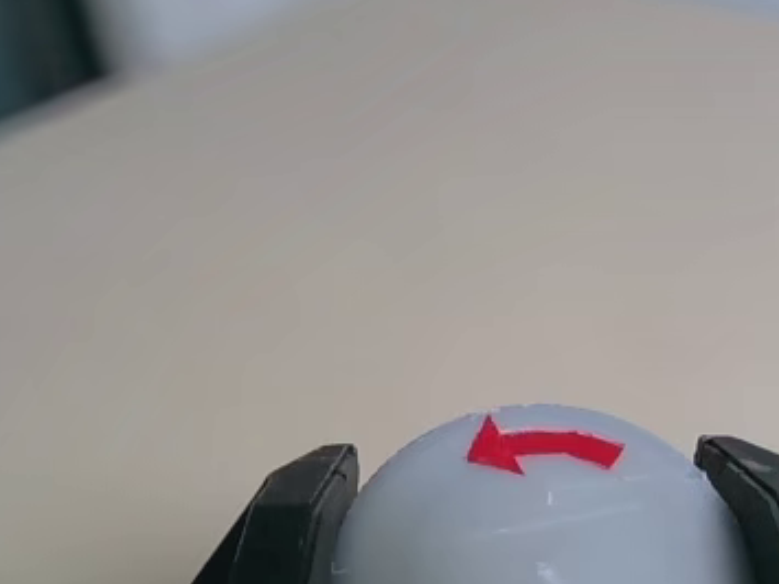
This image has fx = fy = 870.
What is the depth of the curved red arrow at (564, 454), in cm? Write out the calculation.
Actual span ~ 1.9 cm
Opposite edges: (472, 439), (615, 463)
Span in the image = sqrt((615 - 472)**2 + (463 - 439)**2) = 145 px
Depth = focal length * actual span / span in the image = 870 * 1.9 / 145 = 11.4 cm
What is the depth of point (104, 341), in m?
0.533
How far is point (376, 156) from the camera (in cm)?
71.7
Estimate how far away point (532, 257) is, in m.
0.585
